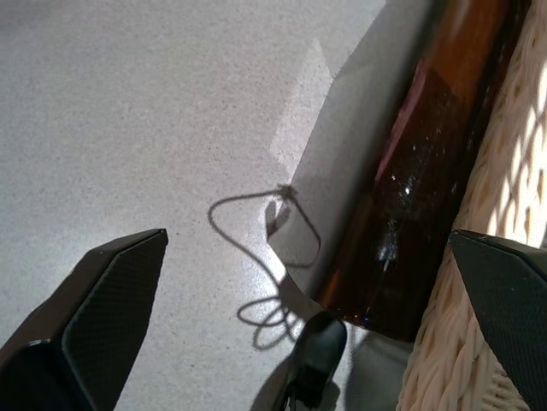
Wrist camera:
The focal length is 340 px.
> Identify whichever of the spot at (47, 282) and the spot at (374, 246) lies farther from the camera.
the spot at (47, 282)
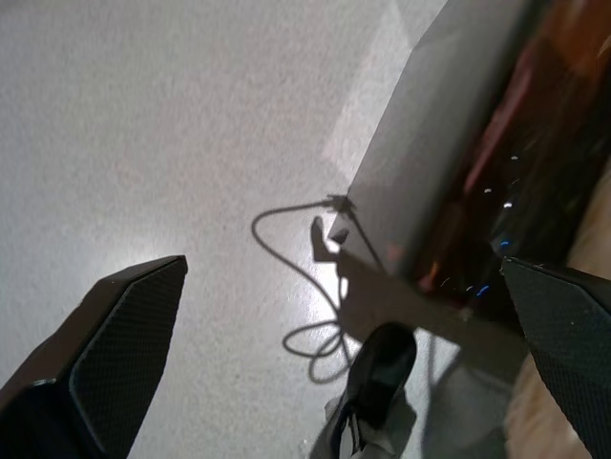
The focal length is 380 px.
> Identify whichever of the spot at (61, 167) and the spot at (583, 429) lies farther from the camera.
the spot at (61, 167)
